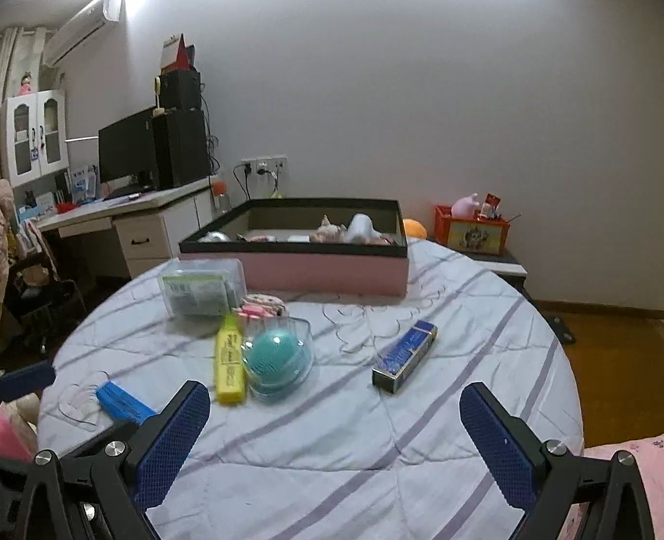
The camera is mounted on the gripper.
Does the striped bedspread at column 338, row 476 or the pink box at column 300, row 246 sit farther from the camera?
=> the pink box
How far back from the lens is the point at column 489, row 267?
=> 1.081 metres
Distance between the striped bedspread at column 338, row 476 and the pink box at column 300, row 246 please
=> 0.228 metres
